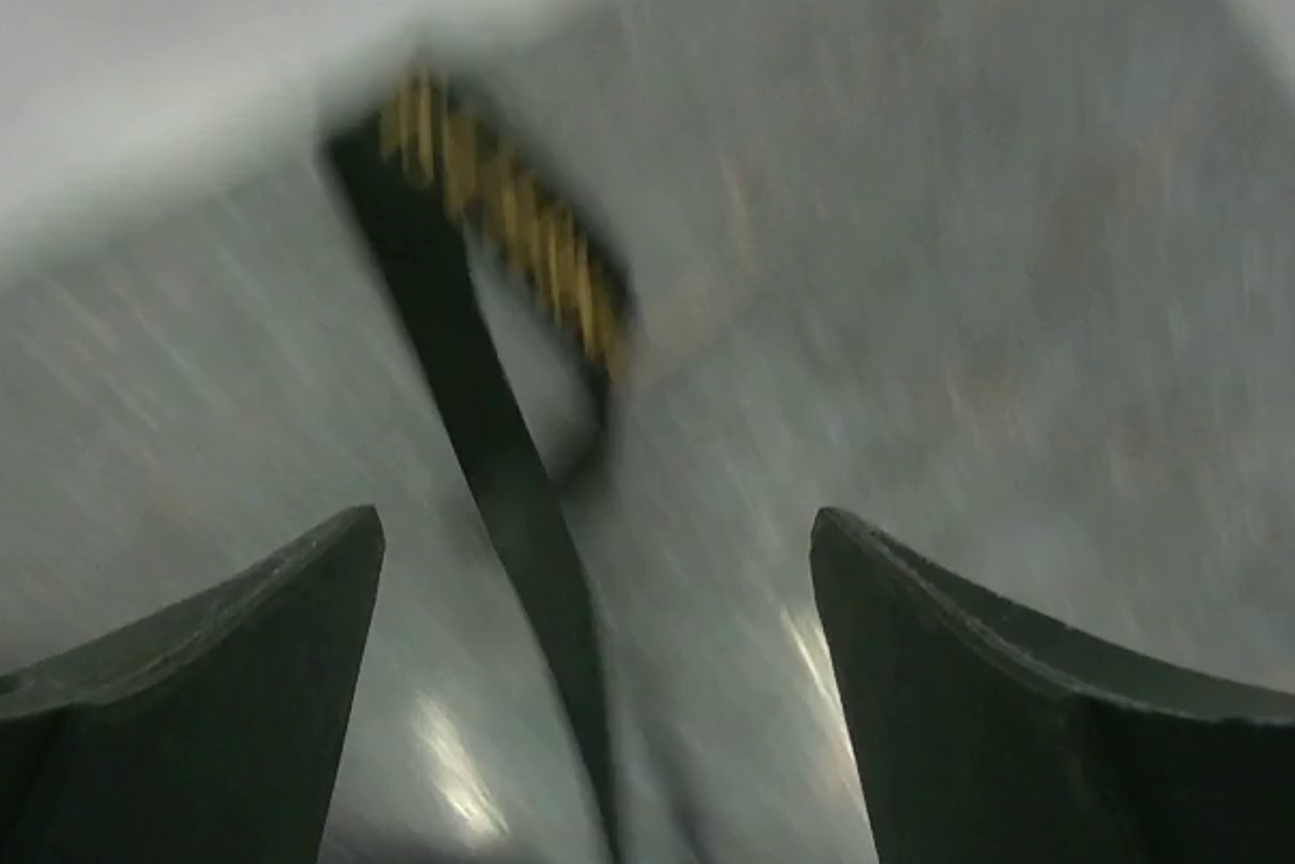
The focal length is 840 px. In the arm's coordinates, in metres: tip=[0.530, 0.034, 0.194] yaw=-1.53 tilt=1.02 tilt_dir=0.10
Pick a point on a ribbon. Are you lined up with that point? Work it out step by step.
Ribbon: pixel (502, 453)
Spot straight below the gripper: (648, 532)
Offset right in the image ≈ -0.059 m
Offset up in the image ≈ 0.032 m
Image right, in the arm's axes = (cos(yaw), sin(yaw)) = (cos(-1.53), sin(-1.53)) = (0.041, -0.999)
Image up, in the arm's axes = (-sin(yaw), cos(yaw)) = (0.999, 0.041)
Move = offset right × image right + offset up × image up = -0.059 × (0.041, -0.999) + 0.032 × (0.999, 0.041) = (0.030, 0.060) m
Goal = tip + move = (0.530, 0.034) + (0.030, 0.060) = (0.560, 0.094) m
Distance to move = √(0.030² + 0.060²) = 0.067 m
Lined up (within 0.02 m)? 0.067 ≥ 0.02, so no
